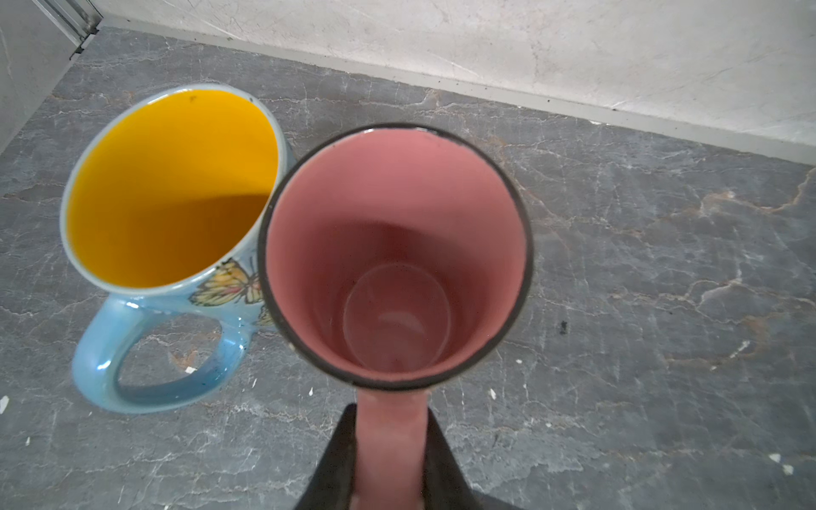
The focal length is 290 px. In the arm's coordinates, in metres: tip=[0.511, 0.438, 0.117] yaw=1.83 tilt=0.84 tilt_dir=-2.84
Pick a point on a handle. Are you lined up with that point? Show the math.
Handle: pixel (123, 321)
Where the gripper would land, going straight down: (386, 418)
Error right in the image ≈ -0.096 m
Error up in the image ≈ 0.029 m
Image right, in the arm's axes = (cos(yaw), sin(yaw)) = (cos(1.83), sin(1.83)) = (-0.256, 0.967)
Image up, in the arm's axes = (-sin(yaw), cos(yaw)) = (-0.967, -0.256)
Move = error right × image right + error up × image up = -0.096 × (-0.256, 0.967) + 0.029 × (-0.967, -0.256) = (-0.003, -0.100) m
Target = tip + move = (0.511, 0.438) + (-0.003, -0.100) = (0.508, 0.338) m
Length of the move = √((-0.003)² + (-0.100)²) = 0.100 m
Lined up (within 0.02 m)? 0.100 ≥ 0.02, so no
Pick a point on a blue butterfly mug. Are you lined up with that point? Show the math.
Blue butterfly mug: pixel (174, 179)
Where the gripper would land, going straight down: (386, 418)
Error right in the image ≈ -0.105 m
Error up in the image ≈ 0.097 m
Image right, in the arm's axes = (cos(yaw), sin(yaw)) = (cos(1.83), sin(1.83)) = (-0.256, 0.967)
Image up, in the arm's axes = (-sin(yaw), cos(yaw)) = (-0.967, -0.256)
Move = error right × image right + error up × image up = -0.105 × (-0.256, 0.967) + 0.097 × (-0.967, -0.256) = (-0.067, -0.126) m
Target = tip + move = (0.511, 0.438) + (-0.067, -0.126) = (0.444, 0.312) m
Length of the move = √((-0.067)² + (-0.126)²) = 0.143 m
Lined up (within 0.02 m)? 0.143 ≥ 0.02, so no
